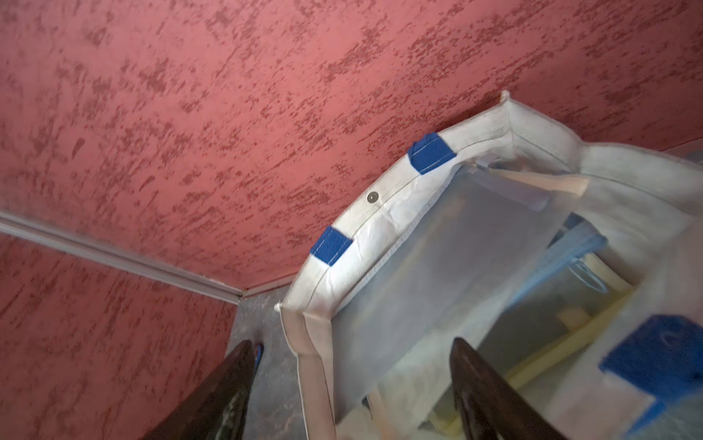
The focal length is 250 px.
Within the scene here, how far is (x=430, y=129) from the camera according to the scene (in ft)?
1.004

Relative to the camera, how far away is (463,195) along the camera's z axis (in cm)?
21.8

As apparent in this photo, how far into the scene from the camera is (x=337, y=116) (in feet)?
0.967

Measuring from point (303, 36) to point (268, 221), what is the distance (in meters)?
0.328

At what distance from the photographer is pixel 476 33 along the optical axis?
0.735 ft

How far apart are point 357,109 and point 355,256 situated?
0.520 feet

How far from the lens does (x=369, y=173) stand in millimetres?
369

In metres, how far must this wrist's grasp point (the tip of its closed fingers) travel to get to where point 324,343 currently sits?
0.192

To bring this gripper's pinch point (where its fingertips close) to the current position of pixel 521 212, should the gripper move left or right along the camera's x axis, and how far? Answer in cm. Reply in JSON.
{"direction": "right", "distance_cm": 11.9}

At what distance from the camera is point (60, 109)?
300mm

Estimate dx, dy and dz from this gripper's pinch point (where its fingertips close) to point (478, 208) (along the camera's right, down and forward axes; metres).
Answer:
(0.106, -0.056, 0.104)

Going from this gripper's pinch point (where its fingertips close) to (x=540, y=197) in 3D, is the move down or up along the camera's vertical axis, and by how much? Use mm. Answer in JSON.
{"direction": "up", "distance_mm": 61}

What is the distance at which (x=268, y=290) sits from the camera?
2.357 feet

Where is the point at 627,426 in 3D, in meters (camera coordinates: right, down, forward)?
(0.124, 0.087, 0.109)

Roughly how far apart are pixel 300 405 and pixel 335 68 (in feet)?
1.772

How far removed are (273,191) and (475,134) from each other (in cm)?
30.4

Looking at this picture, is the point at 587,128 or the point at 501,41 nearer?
the point at 501,41

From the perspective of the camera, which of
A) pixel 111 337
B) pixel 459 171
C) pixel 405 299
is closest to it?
pixel 405 299

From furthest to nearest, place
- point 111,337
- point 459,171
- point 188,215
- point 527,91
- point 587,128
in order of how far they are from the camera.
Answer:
point 111,337, point 188,215, point 587,128, point 527,91, point 459,171

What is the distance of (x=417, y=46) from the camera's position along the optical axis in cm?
23.4

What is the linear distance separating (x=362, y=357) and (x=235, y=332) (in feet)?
2.105

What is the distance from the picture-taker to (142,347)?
2.044ft

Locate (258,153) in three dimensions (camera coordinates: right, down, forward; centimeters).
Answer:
(-12.4, -8.1, 34.4)

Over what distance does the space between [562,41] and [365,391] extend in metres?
0.342

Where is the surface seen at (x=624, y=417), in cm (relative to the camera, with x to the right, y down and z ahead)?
(12.5, 8.5, 11.1)

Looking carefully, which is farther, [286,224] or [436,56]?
[286,224]

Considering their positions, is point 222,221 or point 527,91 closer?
point 527,91
